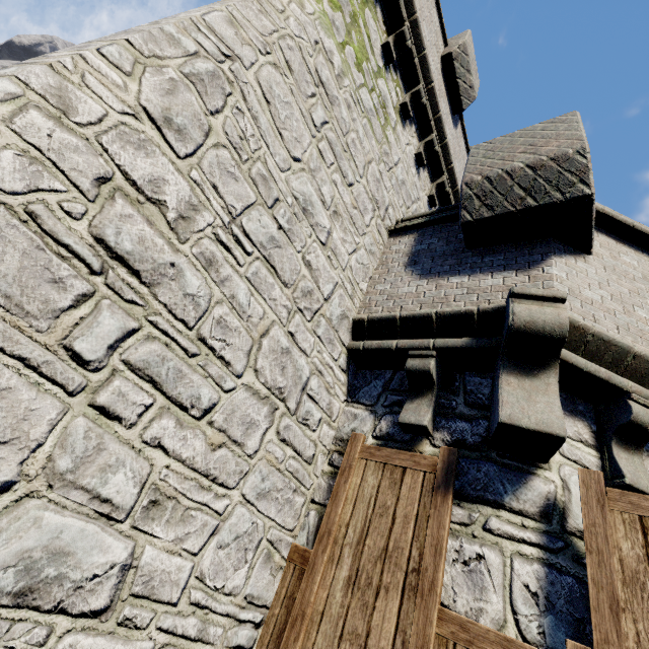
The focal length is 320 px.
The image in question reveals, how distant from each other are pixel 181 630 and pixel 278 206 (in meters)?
3.59

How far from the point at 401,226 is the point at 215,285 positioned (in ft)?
12.5

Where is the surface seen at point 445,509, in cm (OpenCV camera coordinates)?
(105, 160, 280)

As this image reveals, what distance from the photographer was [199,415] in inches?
98.2

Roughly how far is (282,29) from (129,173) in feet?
9.25

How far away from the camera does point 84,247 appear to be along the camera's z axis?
194 cm

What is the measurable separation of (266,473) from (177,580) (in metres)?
0.98

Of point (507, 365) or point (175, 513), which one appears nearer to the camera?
point (175, 513)

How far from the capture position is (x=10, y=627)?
160cm

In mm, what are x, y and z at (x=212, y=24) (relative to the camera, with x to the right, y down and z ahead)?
(-1026, -2743, 2971)

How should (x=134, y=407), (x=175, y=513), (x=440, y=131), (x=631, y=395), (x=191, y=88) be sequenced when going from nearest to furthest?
(x=134, y=407) → (x=175, y=513) → (x=191, y=88) → (x=631, y=395) → (x=440, y=131)

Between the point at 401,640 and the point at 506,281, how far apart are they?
352 cm

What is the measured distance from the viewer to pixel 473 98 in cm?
855

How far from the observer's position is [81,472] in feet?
6.13

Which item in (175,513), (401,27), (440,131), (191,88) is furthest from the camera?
(440,131)

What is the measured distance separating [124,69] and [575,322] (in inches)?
172

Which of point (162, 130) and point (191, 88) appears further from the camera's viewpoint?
point (191, 88)

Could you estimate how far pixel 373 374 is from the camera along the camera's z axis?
170 inches

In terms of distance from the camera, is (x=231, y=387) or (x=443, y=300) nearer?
(x=231, y=387)

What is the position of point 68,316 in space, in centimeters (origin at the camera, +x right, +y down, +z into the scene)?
(-147, -4, 186)

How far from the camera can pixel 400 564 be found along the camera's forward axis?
273cm

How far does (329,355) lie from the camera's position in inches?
156

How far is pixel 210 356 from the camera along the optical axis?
260 cm
